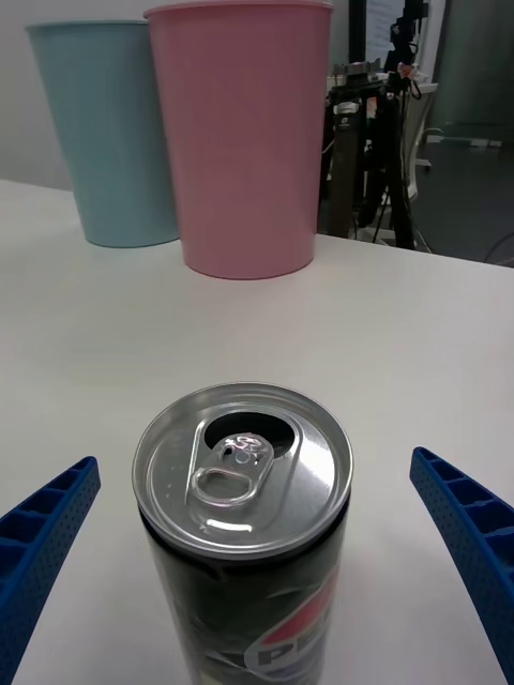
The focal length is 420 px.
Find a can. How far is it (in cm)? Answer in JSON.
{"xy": [243, 517], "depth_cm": 8.6}
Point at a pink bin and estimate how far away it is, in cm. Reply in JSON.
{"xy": [241, 105], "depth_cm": 33.2}
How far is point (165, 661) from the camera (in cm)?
15.0
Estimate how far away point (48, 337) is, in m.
0.339
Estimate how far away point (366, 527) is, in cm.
19.2
